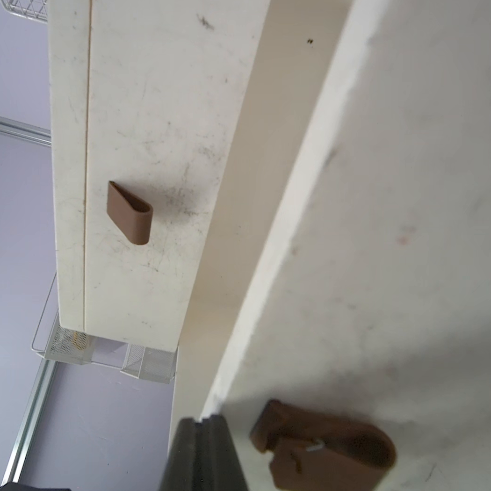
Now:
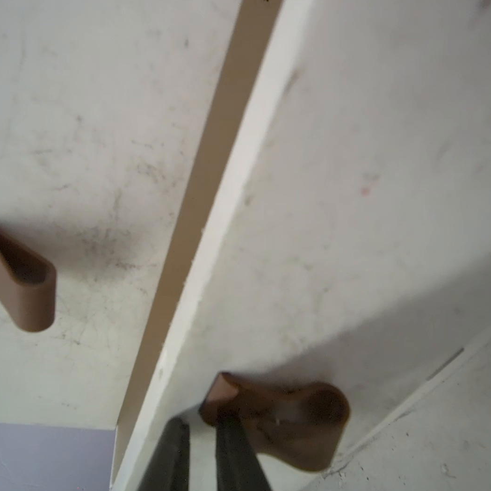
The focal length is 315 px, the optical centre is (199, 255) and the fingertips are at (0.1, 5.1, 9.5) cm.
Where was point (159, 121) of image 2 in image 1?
[211, 122]
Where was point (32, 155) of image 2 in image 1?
[143, 144]
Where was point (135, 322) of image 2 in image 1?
[194, 255]
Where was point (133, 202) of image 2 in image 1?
[195, 171]
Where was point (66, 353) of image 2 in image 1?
[149, 278]
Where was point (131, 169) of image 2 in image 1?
[195, 151]
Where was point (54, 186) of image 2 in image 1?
[153, 162]
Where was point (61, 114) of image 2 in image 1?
[159, 121]
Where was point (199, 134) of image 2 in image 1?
[234, 129]
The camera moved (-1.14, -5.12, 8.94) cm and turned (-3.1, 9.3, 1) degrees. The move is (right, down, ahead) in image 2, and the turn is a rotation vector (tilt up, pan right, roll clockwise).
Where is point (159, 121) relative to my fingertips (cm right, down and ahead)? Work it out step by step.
Same point in image 1: (211, 122)
Lens distortion: small, but non-square pixels can throw off triangulation
Estimated depth ≈ 8.4 cm
Right of the camera ≈ -1.1 cm
Down from the camera ≈ -3.4 cm
Offset = (right, down, depth) − fingertips = (-1.1, -3.4, 8.4) − (0.1, 5.1, 9.5) = (-1.2, -8.5, -1.1) cm
Would the fingertips close on that exact spot? no
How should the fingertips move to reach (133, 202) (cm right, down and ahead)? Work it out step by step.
Same point in image 1: (195, 171)
Lens distortion: small, but non-square pixels can throw off triangulation
Estimated depth ≈ 9.9 cm
Right of the camera = (x − centre x) × depth ÷ focal length = (133 − 199) × 9.9 ÷ 315 = -2.1 cm
Down from the camera = (y − centre y) × depth ÷ focal length = (202 − 255) × 9.9 ÷ 315 = -1.7 cm
Offset = (right, down, depth) − fingertips = (-2.1, -1.7, 9.9) − (0.1, 5.1, 9.5) = (-2.2, -6.8, 0.4) cm
Would the fingertips close on that exact spot? no
